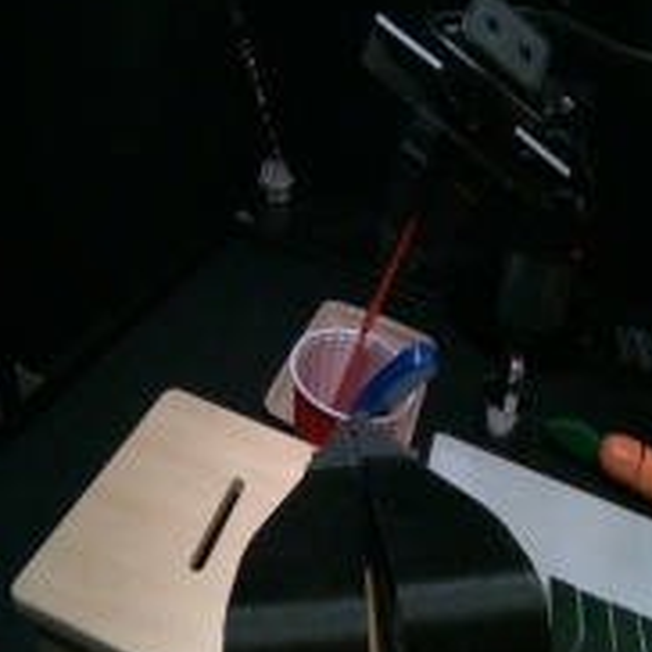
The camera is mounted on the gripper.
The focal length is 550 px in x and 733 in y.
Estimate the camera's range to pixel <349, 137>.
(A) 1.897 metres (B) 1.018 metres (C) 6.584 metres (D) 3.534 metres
B
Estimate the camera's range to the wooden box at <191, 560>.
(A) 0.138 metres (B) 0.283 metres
B
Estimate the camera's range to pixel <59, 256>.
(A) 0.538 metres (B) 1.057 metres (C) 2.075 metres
A
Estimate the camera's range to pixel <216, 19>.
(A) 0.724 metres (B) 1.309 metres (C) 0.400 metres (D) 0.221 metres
A
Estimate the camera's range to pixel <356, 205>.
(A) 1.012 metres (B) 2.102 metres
A
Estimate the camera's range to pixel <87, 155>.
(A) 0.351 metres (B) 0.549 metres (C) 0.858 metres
B
